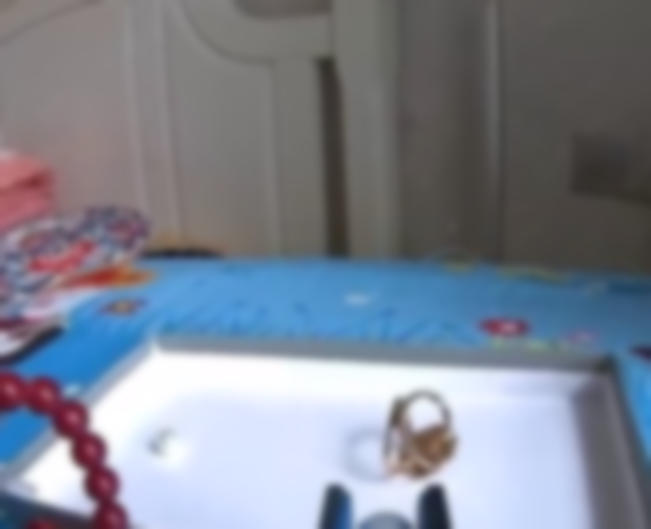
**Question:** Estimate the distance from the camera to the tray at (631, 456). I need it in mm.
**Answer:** Roughly 241 mm.

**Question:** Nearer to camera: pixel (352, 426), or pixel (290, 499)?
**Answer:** Pixel (290, 499).

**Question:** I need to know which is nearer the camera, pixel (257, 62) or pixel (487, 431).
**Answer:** Pixel (487, 431).

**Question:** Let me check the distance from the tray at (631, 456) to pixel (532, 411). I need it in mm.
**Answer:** Roughly 79 mm.

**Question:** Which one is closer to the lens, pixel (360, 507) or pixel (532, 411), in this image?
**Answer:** Pixel (360, 507).

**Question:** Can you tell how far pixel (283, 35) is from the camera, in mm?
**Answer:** Roughly 918 mm.

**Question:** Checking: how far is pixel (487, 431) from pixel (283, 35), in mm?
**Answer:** Roughly 781 mm.

